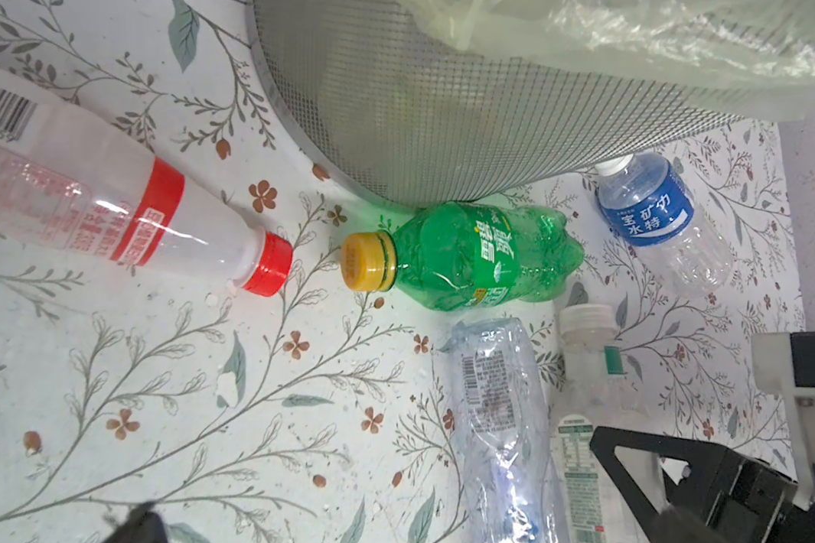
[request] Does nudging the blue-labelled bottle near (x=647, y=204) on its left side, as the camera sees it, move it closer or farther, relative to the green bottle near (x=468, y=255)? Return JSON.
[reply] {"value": "farther"}
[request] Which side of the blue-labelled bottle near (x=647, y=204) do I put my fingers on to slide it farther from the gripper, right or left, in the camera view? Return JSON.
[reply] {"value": "left"}
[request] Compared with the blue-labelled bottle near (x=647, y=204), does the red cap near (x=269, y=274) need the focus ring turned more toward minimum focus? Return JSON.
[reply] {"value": "yes"}
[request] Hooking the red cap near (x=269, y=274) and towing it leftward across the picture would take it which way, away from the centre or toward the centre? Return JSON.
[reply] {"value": "away from the centre"}
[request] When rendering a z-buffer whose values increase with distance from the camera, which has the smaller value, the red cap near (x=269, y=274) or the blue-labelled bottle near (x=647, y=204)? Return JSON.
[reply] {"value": "the red cap"}
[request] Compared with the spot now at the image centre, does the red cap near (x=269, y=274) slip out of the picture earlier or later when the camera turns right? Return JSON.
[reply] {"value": "earlier"}
